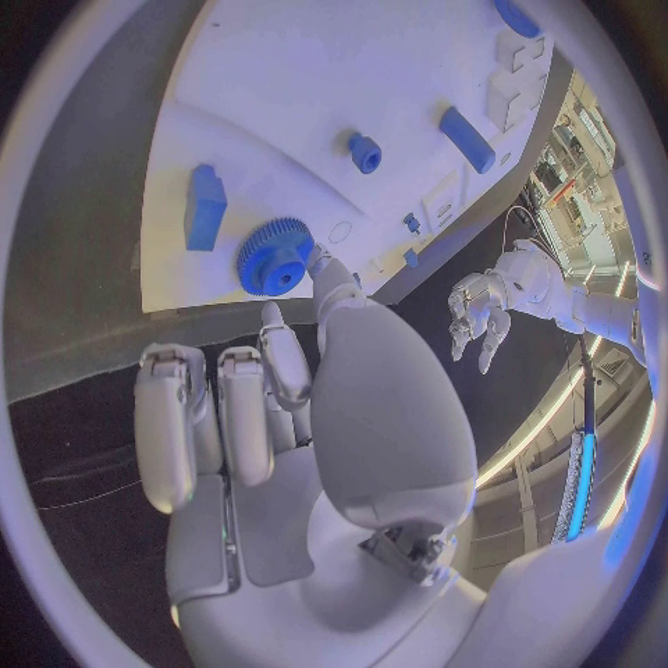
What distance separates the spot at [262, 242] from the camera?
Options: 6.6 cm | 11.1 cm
11.1 cm
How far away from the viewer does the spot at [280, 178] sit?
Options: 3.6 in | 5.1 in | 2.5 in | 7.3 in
3.6 in
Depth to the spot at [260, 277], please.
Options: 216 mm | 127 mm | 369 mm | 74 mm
127 mm
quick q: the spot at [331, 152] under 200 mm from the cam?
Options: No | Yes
Yes
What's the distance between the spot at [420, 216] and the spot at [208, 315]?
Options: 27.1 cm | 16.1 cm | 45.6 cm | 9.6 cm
27.1 cm
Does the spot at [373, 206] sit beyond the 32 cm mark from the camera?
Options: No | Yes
No
